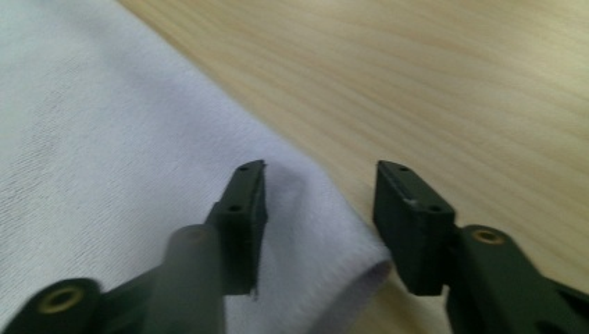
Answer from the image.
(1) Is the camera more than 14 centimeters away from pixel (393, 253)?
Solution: Nope.
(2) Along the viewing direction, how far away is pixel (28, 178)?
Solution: 12 centimeters.
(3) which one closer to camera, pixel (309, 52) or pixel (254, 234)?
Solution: Pixel (254, 234).
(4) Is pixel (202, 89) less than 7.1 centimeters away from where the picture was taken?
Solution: Nope.
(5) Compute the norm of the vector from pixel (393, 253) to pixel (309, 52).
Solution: 10 centimeters.
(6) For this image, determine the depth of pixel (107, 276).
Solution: 10 centimeters.
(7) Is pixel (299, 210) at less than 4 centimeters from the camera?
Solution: Nope.
